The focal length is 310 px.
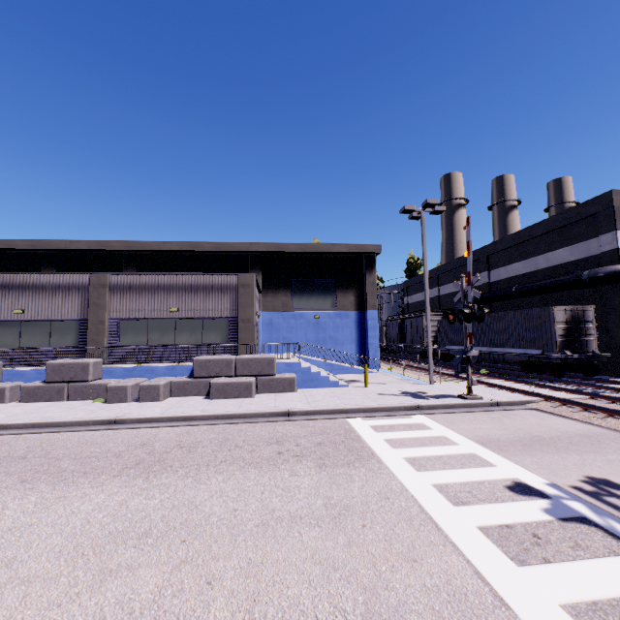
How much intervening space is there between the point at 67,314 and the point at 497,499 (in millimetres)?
20425

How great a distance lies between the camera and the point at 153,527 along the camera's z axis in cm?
491

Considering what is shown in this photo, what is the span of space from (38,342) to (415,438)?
768 inches

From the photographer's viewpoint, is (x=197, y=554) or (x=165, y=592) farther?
(x=197, y=554)

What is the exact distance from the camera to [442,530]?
4691 millimetres

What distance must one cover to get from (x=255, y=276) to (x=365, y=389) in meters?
8.92

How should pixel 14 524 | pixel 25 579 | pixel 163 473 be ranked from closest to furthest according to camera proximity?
pixel 25 579 → pixel 14 524 → pixel 163 473

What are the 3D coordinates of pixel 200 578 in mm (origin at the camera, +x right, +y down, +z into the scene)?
(-1361, 3326, 3836)

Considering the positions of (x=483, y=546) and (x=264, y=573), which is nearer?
(x=264, y=573)

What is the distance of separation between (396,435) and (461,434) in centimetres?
191

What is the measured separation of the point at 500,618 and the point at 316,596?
76.1 inches

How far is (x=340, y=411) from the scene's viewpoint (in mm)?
11609

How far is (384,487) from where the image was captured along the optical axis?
6.04 meters

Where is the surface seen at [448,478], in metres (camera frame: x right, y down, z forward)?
(2.85, 3.47, 6.40)

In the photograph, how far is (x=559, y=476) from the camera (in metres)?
6.39

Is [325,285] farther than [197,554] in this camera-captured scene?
Yes

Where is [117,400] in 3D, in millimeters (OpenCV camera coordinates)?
(-8335, 3926, 13438)

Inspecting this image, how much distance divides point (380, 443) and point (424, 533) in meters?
3.96

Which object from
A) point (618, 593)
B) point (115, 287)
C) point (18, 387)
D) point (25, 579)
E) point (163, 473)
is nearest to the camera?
point (618, 593)

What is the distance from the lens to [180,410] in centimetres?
1188

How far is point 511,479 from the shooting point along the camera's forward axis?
20.7 ft

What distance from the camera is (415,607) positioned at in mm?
3367

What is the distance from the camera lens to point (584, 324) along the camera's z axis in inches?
669
